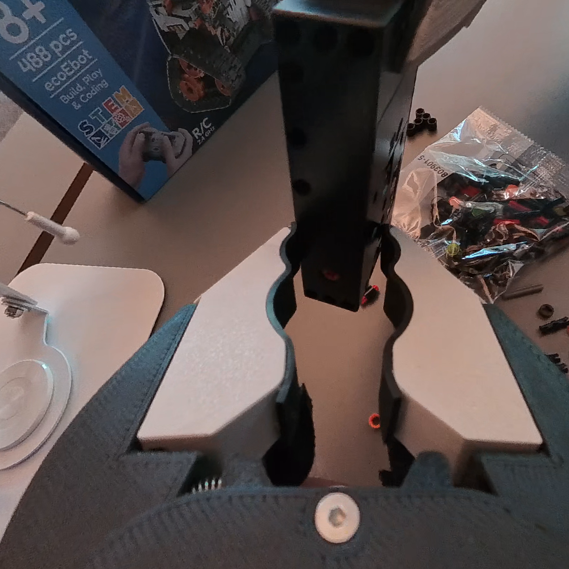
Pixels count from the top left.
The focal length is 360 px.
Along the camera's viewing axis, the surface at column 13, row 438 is 28.3 centimetres out.
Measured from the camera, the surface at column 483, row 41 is 29.8 centimetres away.
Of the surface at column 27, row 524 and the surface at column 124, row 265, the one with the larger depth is the surface at column 124, row 265.
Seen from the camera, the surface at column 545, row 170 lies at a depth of 21.7 centimetres.
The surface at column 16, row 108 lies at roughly 219.2 centimetres from the camera.
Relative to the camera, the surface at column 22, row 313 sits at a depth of 32.4 centimetres.
